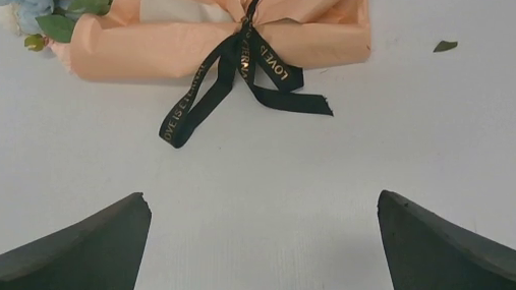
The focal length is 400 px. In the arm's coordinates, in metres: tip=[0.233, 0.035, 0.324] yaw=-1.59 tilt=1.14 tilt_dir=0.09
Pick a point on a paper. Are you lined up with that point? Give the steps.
Paper: pixel (194, 15)
Going straight down, the gripper lands at: (331, 233)
Offset right in the picture ≈ -0.150 m
Offset up in the picture ≈ 0.259 m
Picture right, in the arm's axes = (cos(yaw), sin(yaw)) = (cos(-1.59), sin(-1.59)) = (-0.019, -1.000)
Picture up, in the arm's axes = (-sin(yaw), cos(yaw)) = (1.000, -0.019)
Move = offset right × picture right + offset up × picture up = -0.150 × (-0.019, -1.000) + 0.259 × (1.000, -0.019) = (0.262, 0.145) m
New position = tip + move = (0.233, 0.035) + (0.262, 0.145) = (0.495, 0.180) m
Length of the move = √(0.262² + 0.145²) = 0.299 m
Lined up (within 0.02 m)? 0.299 ≥ 0.02, so no
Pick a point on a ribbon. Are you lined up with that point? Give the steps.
Ribbon: pixel (245, 66)
Going straight down, the gripper lands at: (331, 233)
Offset right in the picture ≈ -0.090 m
Offset up in the picture ≈ 0.192 m
Picture right, in the arm's axes = (cos(yaw), sin(yaw)) = (cos(-1.59), sin(-1.59)) = (-0.019, -1.000)
Picture up, in the arm's axes = (-sin(yaw), cos(yaw)) = (1.000, -0.019)
Move = offset right × picture right + offset up × picture up = -0.090 × (-0.019, -1.000) + 0.192 × (1.000, -0.019) = (0.194, 0.086) m
New position = tip + move = (0.233, 0.035) + (0.194, 0.086) = (0.427, 0.121) m
Length of the move = √(0.194² + 0.086²) = 0.212 m
Lined up (within 0.02 m)? 0.212 ≥ 0.02, so no
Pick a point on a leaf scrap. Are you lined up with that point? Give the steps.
Leaf scrap: pixel (446, 46)
Going straight down, the gripper lands at: (331, 233)
Offset right in the picture ≈ 0.142 m
Offset up in the picture ≈ 0.211 m
Picture right, in the arm's axes = (cos(yaw), sin(yaw)) = (cos(-1.59), sin(-1.59)) = (-0.019, -1.000)
Picture up, in the arm's axes = (-sin(yaw), cos(yaw)) = (1.000, -0.019)
Move = offset right × picture right + offset up × picture up = 0.142 × (-0.019, -1.000) + 0.211 × (1.000, -0.019) = (0.208, -0.146) m
New position = tip + move = (0.233, 0.035) + (0.208, -0.146) = (0.441, -0.111) m
Length of the move = √(0.208² + (-0.146)²) = 0.254 m
Lined up (within 0.02 m)? 0.254 ≥ 0.02, so no
